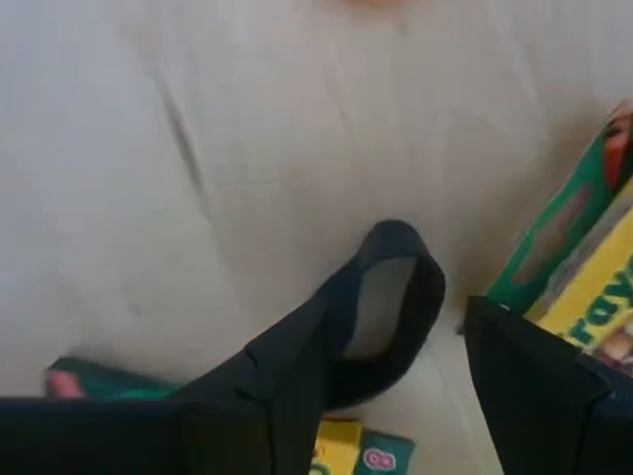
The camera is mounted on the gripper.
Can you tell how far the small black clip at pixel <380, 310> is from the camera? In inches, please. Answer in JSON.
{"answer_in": 4.7}
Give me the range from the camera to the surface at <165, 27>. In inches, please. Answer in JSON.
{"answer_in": 4.3}
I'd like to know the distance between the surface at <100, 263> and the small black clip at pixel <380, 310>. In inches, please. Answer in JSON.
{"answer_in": 3.3}
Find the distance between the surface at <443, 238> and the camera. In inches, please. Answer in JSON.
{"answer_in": 4.5}
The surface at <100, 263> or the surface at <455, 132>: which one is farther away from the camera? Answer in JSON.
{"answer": "surface at <100, 263>"}
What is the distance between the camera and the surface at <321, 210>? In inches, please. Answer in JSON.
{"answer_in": 4.6}
